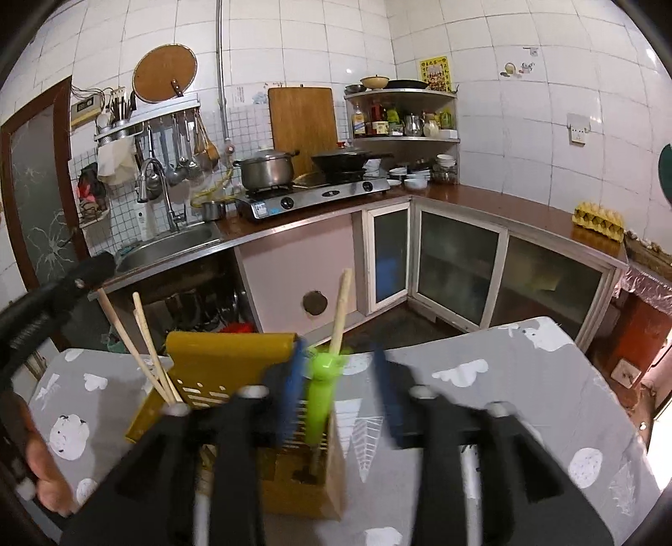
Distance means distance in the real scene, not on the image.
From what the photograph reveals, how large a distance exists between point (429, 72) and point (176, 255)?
1.933m

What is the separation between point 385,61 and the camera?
4.841 ft

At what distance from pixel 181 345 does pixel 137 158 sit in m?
1.327

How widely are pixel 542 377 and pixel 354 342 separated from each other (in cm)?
116.8

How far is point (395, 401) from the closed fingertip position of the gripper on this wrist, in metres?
0.058

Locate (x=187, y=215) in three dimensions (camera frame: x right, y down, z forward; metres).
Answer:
(-0.790, -0.319, 1.175)

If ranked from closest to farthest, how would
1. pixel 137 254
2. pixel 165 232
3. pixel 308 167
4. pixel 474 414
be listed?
pixel 474 414, pixel 137 254, pixel 165 232, pixel 308 167

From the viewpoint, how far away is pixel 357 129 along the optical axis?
60.43 inches

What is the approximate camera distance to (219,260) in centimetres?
96.8

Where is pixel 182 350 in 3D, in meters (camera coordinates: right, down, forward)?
(-0.115, 0.056, 0.162)

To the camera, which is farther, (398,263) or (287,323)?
(398,263)

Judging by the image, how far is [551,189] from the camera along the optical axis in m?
1.031

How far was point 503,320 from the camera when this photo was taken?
106.5 centimetres

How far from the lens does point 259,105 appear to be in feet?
3.940

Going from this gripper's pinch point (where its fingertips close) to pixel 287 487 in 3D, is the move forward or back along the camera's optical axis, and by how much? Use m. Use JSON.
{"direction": "back", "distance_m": 0.025}

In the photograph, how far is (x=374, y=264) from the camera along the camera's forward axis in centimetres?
132.6

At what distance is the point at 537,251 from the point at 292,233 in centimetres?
102.9

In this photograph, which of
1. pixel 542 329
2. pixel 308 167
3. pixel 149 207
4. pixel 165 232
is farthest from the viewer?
pixel 308 167

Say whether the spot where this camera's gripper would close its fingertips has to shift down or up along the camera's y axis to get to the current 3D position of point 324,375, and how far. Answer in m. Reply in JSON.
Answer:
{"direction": "down", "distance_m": 0.021}

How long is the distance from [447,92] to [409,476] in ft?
6.409

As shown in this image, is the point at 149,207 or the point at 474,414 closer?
the point at 474,414

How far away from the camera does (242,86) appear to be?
1100 millimetres

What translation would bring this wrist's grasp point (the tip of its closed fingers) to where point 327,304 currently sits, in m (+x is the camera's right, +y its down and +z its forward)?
(-0.048, 0.108, 1.181)

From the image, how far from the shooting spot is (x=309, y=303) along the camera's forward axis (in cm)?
124.0

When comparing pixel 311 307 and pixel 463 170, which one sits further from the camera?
pixel 463 170

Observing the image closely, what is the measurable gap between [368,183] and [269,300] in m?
0.726

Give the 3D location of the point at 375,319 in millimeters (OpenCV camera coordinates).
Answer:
(232, 263, 1535)
